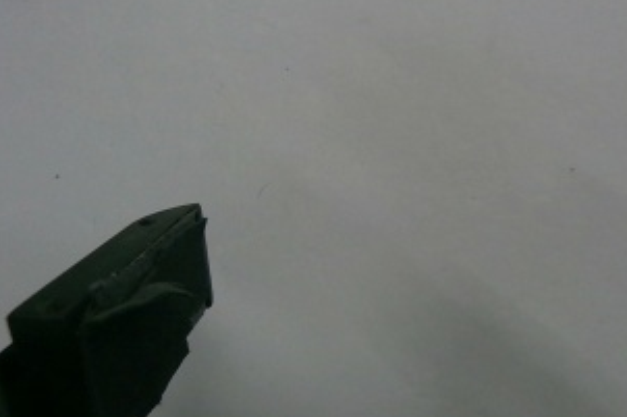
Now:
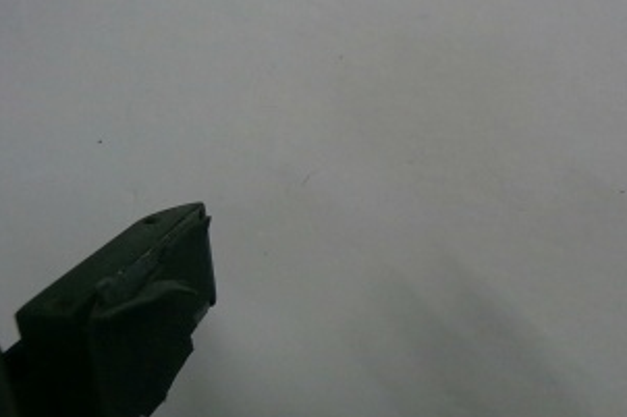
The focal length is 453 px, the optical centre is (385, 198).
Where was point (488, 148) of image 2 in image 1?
[439, 140]
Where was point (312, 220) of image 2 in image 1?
[271, 231]
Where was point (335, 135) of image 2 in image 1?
[287, 145]
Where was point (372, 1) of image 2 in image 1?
[315, 10]
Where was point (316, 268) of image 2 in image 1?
[278, 277]
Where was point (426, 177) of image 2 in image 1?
[379, 176]
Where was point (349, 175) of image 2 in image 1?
[304, 182]
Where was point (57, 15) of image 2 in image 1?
[7, 59]
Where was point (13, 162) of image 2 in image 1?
out of view
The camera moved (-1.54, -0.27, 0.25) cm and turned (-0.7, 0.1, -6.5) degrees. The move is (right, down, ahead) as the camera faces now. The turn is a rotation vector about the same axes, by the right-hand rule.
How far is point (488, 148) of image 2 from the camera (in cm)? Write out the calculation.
Same point in image 1: (439, 140)
Lens distortion: small
Corrected for the turn = (439, 140) rotated by (0.7, -0.1, 6.5) degrees = (445, 141)
Shift in x = 445 - 488 = -43 px
Pixels from centre = 445 - 385 = 60 px
Depth = (focal length · move right - pixels from centre · move ahead) / shift = (453 · (-1.54) - 60 · 0.25) / (-43) = (-697.62 - 15) / (-43) = -712.62 / (-43) = 16.6 cm
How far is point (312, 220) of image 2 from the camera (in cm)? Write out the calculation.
Same point in image 1: (271, 231)
Lens distortion: small
Corrected for the turn = (271, 231) rotated by (0.7, -0.1, 6.5) degrees = (268, 212)
Shift in x = 268 - 312 = -44 px
Pixels from centre = 268 - 385 = -117 px
Depth = (focal length · move right - pixels from centre · move ahead) / shift = (453 · (-1.54) - (-117) · 0.25) / (-44) = (-697.62 - (-29.25)) / (-44) = -668.37 / (-44) = 15.2 cm
